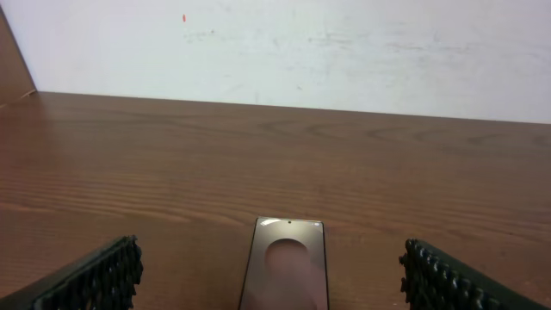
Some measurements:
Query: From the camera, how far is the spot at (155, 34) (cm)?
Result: Around 53.3 cm.
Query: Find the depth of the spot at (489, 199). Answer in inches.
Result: Around 15.0 in.
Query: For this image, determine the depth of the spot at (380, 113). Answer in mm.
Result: Around 613 mm.
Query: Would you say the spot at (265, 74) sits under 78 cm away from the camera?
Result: Yes.
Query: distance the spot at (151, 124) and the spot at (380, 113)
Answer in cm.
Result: Around 46.7 cm.
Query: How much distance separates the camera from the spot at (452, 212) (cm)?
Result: Around 35.4 cm.
